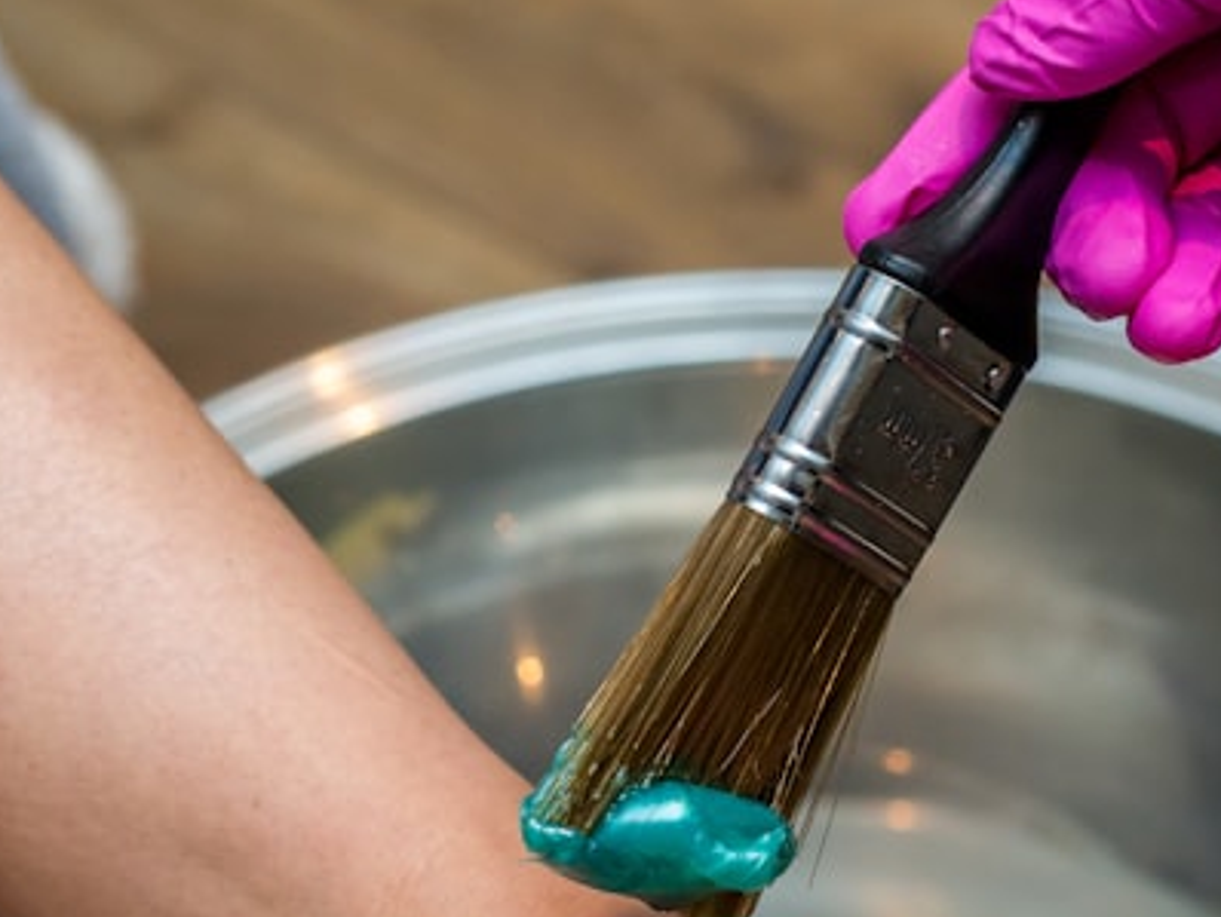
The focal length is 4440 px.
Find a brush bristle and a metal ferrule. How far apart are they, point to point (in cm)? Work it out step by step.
Brush bristle: pixel (731, 682), depth ≈ 63.0 cm
Metal ferrule: pixel (878, 427), depth ≈ 62.3 cm
Offset across the image ≈ 4.1 cm
Depth offset = 63.0 - 62.3 = 0.7 cm
Distance = √(offset across the image² + depth offset²) = √(4.1² + 0.7²) = 4.2 cm
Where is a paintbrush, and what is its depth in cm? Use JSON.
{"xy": [808, 550], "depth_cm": 62.8}
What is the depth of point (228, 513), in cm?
70.1
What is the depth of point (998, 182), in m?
0.643
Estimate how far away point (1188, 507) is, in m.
0.874
